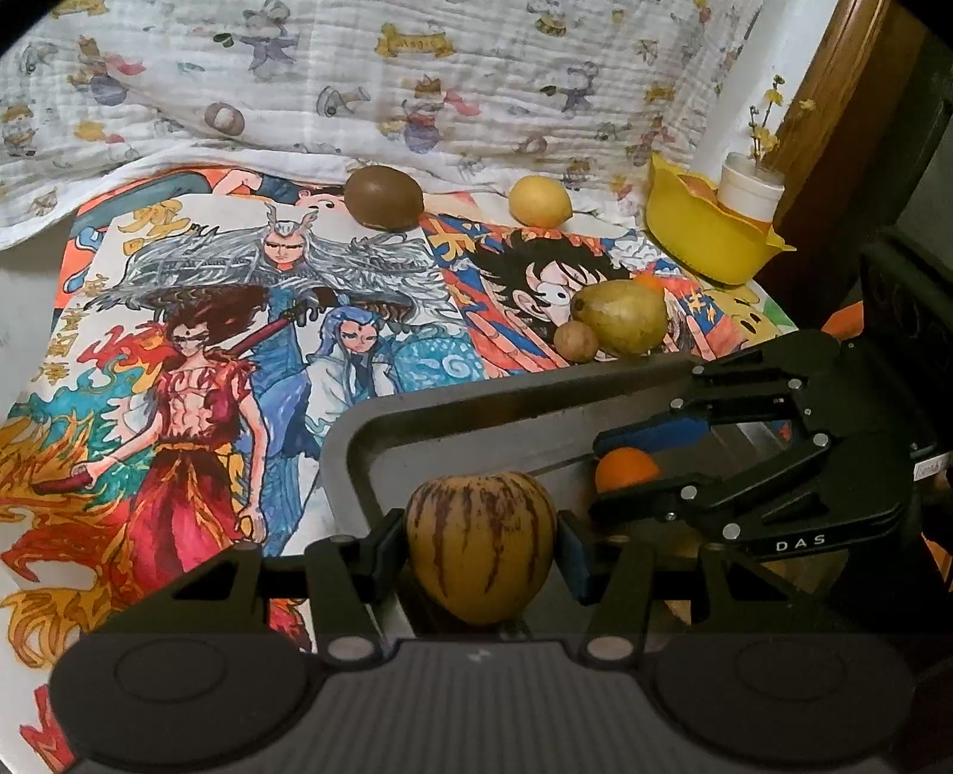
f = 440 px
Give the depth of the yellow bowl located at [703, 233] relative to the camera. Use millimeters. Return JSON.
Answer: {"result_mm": 436}
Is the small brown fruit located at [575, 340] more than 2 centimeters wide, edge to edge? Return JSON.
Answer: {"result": true}
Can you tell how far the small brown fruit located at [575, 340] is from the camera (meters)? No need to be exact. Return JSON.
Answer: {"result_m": 0.28}
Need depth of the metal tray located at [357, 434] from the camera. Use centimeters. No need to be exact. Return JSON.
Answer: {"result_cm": 19}
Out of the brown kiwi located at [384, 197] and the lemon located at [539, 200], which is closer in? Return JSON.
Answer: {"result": "brown kiwi"}
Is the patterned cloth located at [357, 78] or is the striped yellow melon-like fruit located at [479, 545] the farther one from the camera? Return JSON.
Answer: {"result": "patterned cloth"}
